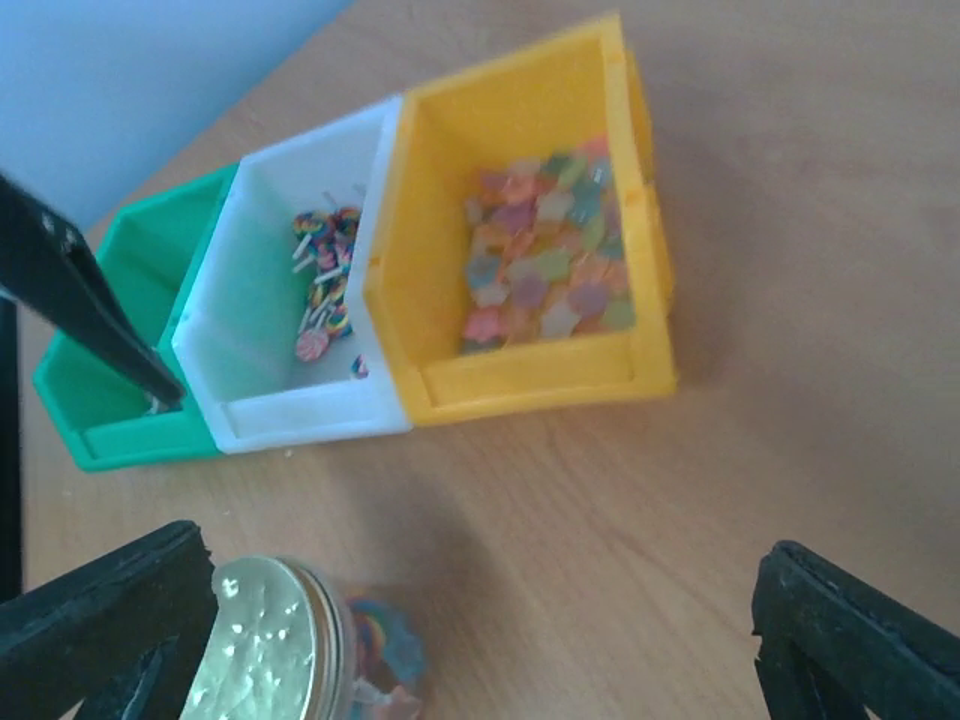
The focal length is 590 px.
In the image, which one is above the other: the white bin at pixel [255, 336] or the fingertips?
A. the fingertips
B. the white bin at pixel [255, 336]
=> B
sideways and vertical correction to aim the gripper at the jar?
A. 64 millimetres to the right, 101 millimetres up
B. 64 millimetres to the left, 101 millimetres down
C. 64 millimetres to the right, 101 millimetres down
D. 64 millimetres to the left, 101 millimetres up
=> B
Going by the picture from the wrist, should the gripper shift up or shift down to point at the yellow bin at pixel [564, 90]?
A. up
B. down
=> A
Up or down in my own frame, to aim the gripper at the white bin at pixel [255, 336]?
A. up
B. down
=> B
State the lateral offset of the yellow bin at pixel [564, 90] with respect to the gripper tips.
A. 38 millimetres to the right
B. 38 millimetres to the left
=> A
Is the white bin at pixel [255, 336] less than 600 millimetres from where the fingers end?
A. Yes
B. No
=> A
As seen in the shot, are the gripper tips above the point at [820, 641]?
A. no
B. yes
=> B
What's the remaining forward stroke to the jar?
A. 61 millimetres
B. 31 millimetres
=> A
